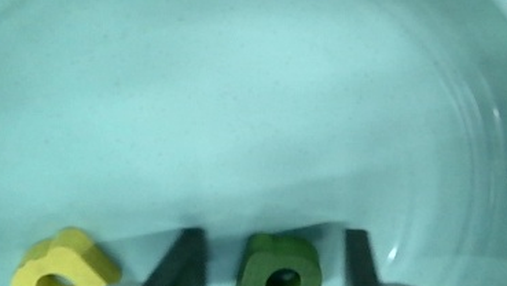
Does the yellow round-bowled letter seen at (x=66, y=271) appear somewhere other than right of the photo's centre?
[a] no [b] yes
b

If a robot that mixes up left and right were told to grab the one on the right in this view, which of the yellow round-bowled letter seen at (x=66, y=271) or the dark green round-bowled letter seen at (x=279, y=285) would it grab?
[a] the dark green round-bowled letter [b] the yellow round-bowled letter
b

